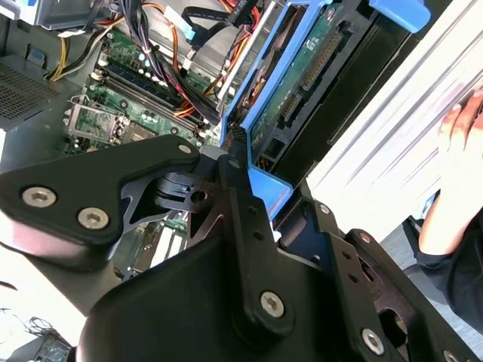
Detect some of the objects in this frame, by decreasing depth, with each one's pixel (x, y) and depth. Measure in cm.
green motherboard: [131, 90], 37.7 cm
black cable bundle: [136, 20], 28.7 cm
black cable bundle: [202, 35], 21.0 cm
green motherboard: [312, 56], 11.6 cm

